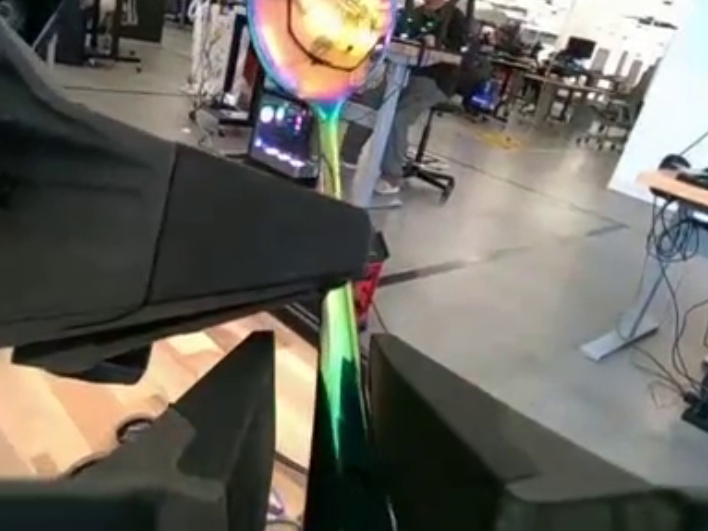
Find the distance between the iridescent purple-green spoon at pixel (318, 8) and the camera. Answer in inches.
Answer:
Around 5 inches.
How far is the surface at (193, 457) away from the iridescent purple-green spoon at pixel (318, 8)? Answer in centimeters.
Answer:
The distance is about 9 centimeters.
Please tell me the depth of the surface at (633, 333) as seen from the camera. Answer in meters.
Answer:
The camera is 2.81 meters from the surface at (633, 333).
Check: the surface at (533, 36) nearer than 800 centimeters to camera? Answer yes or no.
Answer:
yes
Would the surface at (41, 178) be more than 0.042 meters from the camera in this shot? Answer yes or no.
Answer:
yes
